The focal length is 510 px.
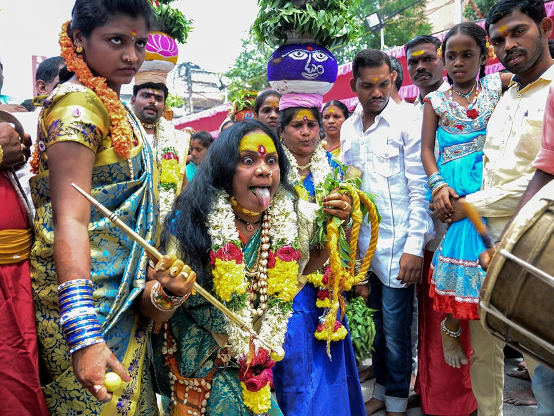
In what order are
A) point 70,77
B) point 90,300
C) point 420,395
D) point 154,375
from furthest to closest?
point 420,395
point 154,375
point 70,77
point 90,300

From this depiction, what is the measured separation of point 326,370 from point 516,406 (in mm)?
1864

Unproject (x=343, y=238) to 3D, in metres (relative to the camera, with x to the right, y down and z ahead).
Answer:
(0.38, 0.18, 2.94)

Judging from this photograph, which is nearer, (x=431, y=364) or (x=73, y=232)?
(x=73, y=232)

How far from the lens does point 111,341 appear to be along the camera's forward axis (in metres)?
2.14

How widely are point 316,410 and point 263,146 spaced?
1.61 metres

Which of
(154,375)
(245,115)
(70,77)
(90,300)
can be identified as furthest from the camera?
(245,115)

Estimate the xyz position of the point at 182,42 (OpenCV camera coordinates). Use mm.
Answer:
(-881, -1537, 4740)

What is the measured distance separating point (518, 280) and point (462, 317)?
67.3 inches

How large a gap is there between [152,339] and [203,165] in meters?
0.99

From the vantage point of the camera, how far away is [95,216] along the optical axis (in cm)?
212

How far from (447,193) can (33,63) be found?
11757 millimetres

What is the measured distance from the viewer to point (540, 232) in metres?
1.62

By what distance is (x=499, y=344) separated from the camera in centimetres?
345

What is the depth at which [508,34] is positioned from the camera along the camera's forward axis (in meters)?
3.26

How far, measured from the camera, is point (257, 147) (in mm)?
2805

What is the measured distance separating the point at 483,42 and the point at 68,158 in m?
3.11

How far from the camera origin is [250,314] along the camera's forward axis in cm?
264

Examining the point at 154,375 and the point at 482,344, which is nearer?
the point at 154,375

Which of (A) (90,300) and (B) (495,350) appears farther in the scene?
(B) (495,350)

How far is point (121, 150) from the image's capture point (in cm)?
207

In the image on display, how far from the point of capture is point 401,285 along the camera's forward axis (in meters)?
3.93

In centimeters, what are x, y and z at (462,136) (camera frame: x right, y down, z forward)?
(131, -50, 357)
